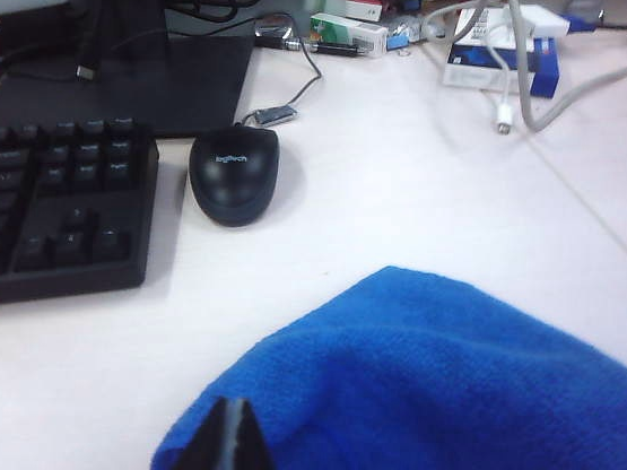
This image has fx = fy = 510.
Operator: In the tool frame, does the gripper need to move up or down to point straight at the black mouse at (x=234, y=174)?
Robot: down
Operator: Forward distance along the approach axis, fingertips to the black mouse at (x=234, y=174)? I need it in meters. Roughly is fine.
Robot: roughly 0.23 meters
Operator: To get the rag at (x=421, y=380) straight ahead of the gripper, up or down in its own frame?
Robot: down
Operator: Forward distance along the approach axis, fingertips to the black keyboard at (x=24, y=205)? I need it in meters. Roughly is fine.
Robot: roughly 0.20 meters
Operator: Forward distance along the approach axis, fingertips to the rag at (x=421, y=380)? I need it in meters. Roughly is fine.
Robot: roughly 0.05 meters
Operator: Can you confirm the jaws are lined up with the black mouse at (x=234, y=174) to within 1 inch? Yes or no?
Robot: no
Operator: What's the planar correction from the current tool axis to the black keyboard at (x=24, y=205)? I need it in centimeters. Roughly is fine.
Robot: left 15 centimeters, down 7 centimeters
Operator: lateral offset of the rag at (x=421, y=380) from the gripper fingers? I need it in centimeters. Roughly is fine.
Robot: right 5 centimeters
